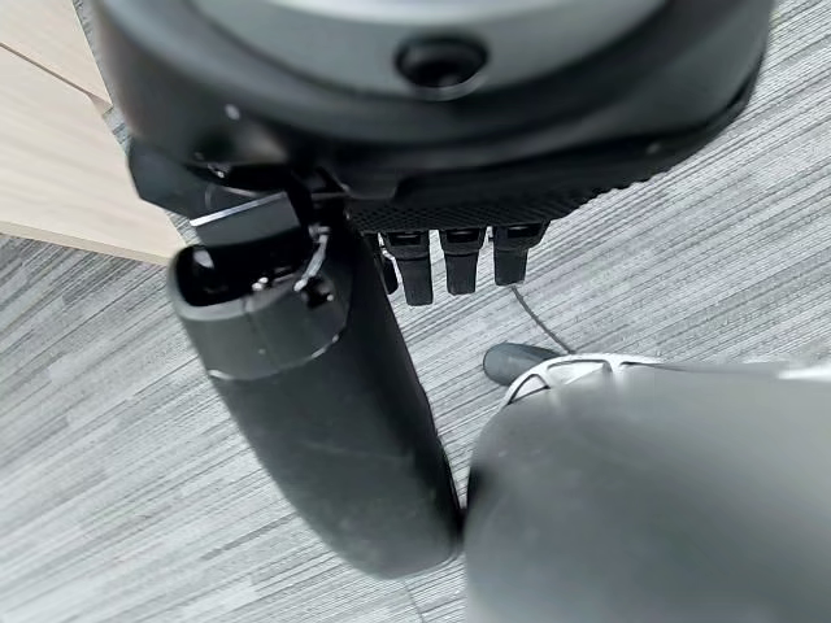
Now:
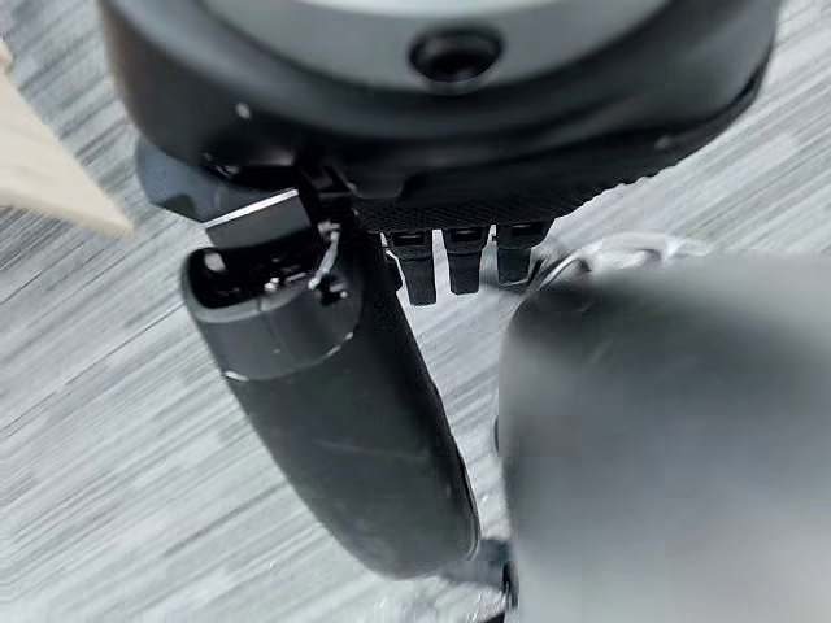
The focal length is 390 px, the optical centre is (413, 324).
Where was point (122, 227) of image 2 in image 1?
hidden
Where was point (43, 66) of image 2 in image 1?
hidden
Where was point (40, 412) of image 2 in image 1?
[112, 415]
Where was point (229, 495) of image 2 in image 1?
[261, 512]
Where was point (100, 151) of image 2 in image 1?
hidden
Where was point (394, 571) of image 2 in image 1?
on the gripper
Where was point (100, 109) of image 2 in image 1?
hidden
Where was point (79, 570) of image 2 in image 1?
[129, 560]
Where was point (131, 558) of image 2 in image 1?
[174, 557]
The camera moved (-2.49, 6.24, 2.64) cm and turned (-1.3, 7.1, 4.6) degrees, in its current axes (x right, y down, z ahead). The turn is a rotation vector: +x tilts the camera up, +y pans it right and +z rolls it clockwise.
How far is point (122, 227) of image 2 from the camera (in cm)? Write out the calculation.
Match in image 1: hidden, so can't triangulate
Depth by eye ≈ 58.3 cm
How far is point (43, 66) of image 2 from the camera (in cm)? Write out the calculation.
Match in image 1: hidden, so can't triangulate
Depth by eye ≈ 63.7 cm
